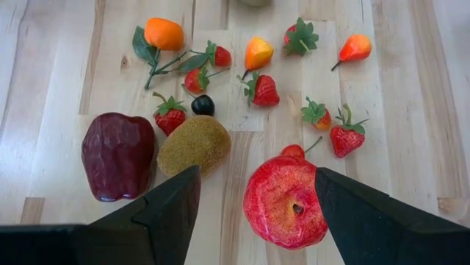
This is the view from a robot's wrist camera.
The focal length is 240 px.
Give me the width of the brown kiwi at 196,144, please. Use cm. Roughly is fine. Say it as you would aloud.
Seven centimetres.

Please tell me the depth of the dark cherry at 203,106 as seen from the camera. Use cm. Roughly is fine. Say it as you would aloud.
Twenty-five centimetres.

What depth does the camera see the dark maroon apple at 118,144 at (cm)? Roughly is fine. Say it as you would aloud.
Twenty-one centimetres.

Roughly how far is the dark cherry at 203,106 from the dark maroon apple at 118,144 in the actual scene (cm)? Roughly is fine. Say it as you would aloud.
Nine centimetres.

